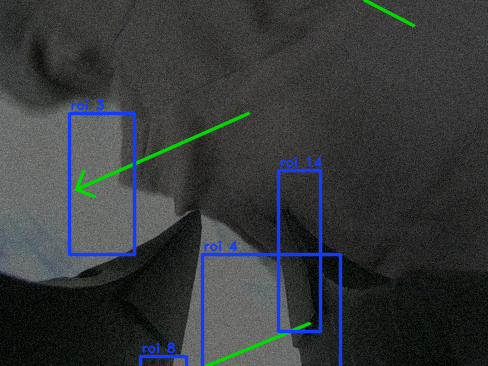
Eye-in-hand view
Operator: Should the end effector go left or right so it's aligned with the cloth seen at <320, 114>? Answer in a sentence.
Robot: Aligning the TCP with the cloth seen at <320, 114> requires a shift to the right.
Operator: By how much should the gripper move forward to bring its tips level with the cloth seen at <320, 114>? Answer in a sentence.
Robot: The approach-axis offset between the TCP and the cloth seen at <320, 114> is 0.7 inches.
